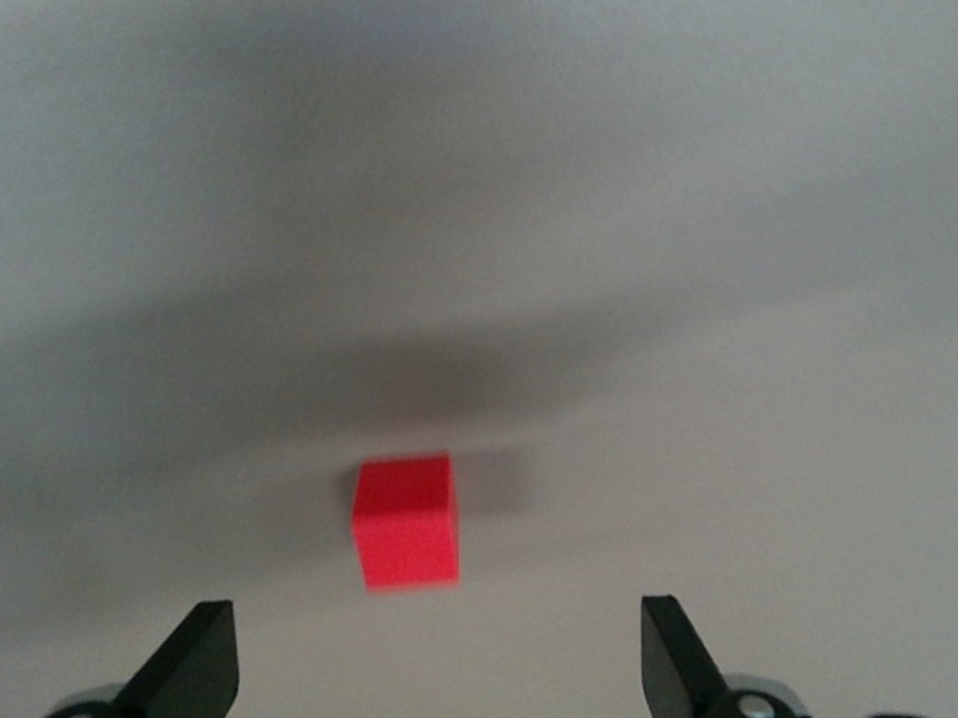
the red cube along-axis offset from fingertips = 7.3 cm
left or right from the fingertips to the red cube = Left
